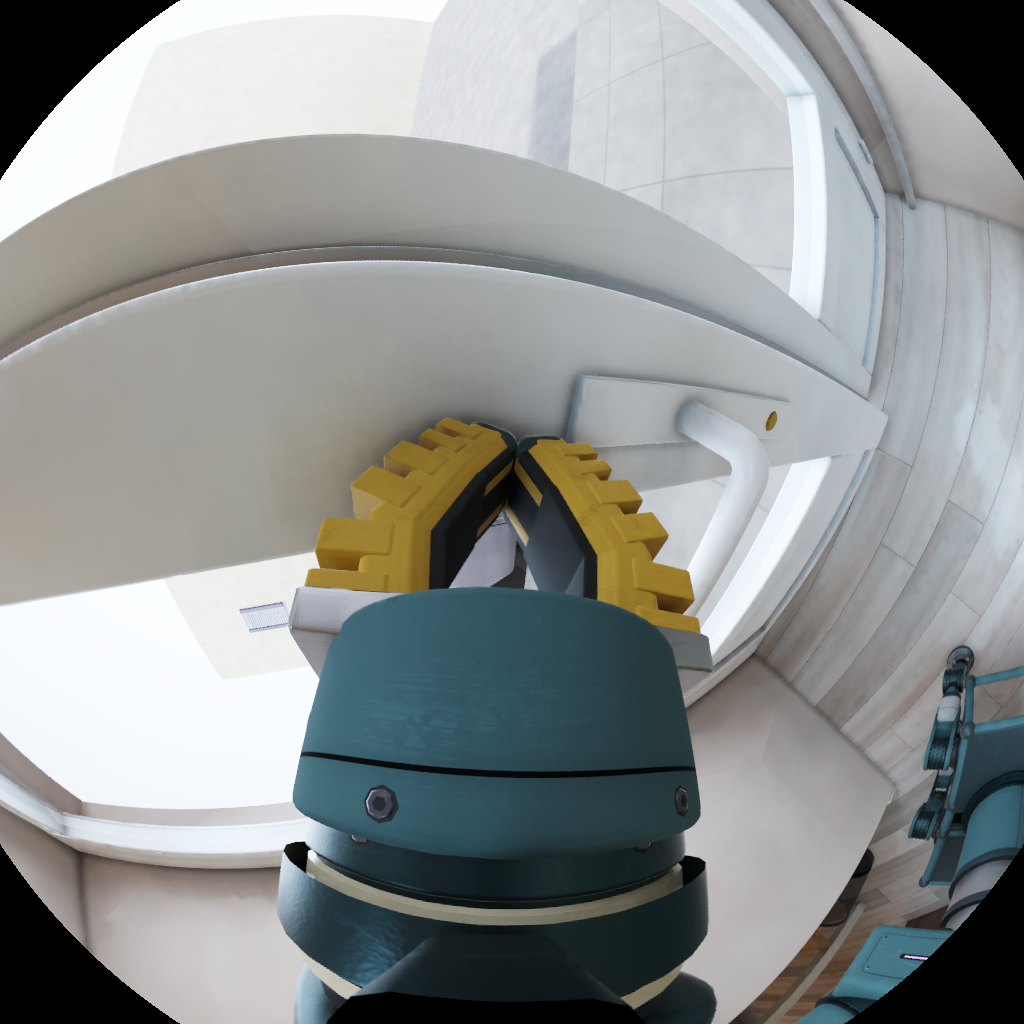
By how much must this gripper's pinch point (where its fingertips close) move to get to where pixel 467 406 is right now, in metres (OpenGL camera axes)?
(-0.014, 0.027, -0.001)

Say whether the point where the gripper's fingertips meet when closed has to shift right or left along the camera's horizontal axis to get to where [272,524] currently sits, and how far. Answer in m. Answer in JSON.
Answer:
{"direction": "left", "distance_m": 0.081}

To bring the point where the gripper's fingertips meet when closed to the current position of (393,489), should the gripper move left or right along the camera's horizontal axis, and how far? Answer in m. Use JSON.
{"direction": "left", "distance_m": 0.026}

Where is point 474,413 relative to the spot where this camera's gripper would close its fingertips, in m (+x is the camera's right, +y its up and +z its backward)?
(-0.012, 0.025, -0.004)

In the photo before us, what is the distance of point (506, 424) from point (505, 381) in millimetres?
16

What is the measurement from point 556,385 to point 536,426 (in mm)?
17

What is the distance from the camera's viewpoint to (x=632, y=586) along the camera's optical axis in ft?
0.24

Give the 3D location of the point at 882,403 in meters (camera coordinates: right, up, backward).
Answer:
(1.011, 0.296, -0.605)

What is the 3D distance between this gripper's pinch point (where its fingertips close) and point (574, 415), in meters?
0.04

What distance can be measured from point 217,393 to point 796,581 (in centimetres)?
123.4

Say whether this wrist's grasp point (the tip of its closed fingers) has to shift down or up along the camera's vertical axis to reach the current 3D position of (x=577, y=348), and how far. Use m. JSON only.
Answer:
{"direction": "up", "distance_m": 0.052}

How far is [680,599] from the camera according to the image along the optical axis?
74 mm

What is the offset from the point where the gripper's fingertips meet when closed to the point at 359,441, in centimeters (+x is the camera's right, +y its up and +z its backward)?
(-4.7, 1.4, 1.0)

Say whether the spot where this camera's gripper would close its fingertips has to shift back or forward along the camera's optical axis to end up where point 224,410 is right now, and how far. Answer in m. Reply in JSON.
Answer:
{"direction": "back", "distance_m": 0.037}

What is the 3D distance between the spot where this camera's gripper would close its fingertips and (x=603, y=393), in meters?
0.05

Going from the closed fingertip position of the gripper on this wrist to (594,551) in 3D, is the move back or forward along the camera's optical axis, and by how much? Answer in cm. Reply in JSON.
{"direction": "back", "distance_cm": 3.5}

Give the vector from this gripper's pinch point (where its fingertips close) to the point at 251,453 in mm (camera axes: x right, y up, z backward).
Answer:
(-79, 10, 26)

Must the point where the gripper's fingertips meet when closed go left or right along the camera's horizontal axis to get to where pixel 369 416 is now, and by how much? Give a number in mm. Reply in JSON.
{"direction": "left", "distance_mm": 43}

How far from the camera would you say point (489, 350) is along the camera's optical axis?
0.364ft

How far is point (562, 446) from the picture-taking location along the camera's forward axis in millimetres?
109
